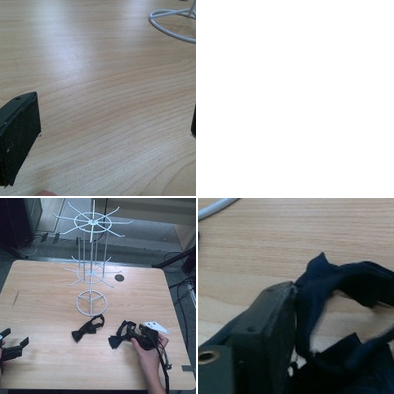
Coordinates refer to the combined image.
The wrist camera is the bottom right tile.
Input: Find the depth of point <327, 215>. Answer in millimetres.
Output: approx. 172 millimetres
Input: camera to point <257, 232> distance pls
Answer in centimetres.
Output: approx. 18.1 centimetres
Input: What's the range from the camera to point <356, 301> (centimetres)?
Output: approx. 12.9 centimetres
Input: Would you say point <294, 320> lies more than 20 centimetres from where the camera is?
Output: no
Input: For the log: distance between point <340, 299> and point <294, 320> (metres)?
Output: approx. 0.047 metres
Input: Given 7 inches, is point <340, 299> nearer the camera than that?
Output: yes
